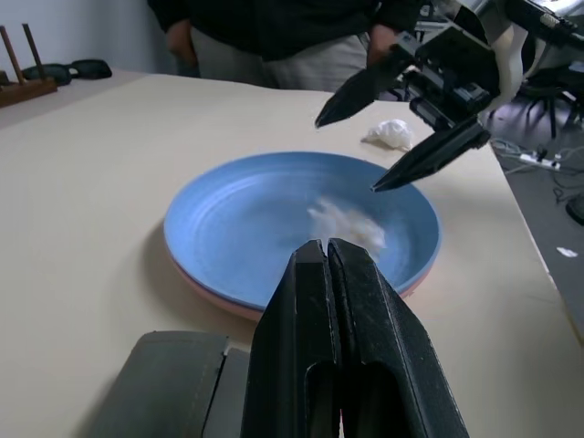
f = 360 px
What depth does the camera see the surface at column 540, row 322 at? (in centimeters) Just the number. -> 23.3
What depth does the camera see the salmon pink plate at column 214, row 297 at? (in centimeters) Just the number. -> 19.5
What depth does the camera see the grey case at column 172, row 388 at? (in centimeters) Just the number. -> 14.3
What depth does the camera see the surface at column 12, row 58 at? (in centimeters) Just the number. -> 55.4
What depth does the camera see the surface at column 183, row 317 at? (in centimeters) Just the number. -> 21.8
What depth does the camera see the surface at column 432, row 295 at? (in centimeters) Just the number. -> 24.3
